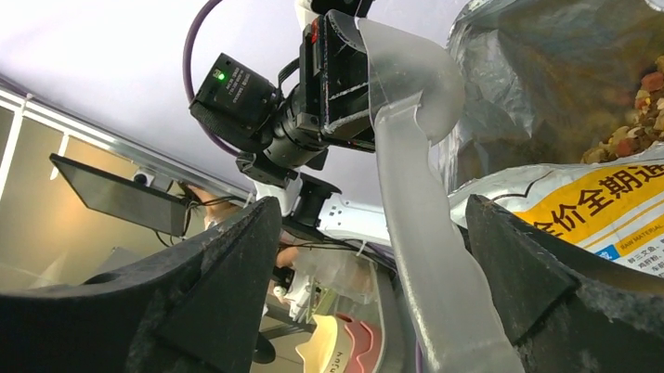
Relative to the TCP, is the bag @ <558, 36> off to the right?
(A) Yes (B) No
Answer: (A)
